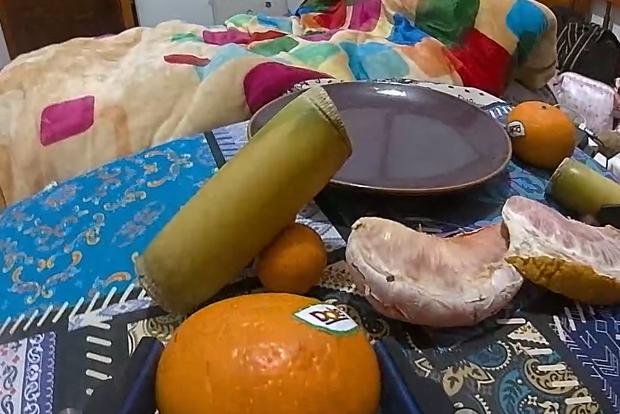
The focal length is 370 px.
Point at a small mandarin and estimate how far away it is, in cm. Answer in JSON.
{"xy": [291, 257], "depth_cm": 15.6}
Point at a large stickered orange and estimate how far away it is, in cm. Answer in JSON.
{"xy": [268, 389], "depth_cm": 7.9}
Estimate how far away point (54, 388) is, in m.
0.140
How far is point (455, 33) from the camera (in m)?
0.603
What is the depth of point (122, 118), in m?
0.460
